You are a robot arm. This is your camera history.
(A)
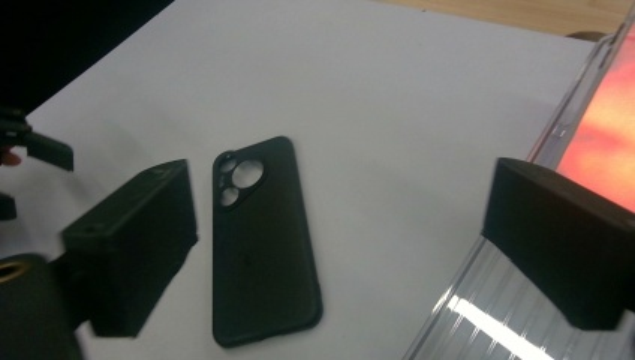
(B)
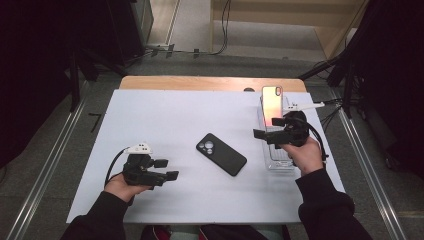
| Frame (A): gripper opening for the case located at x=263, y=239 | 0.076 m |
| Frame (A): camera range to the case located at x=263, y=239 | 0.243 m |
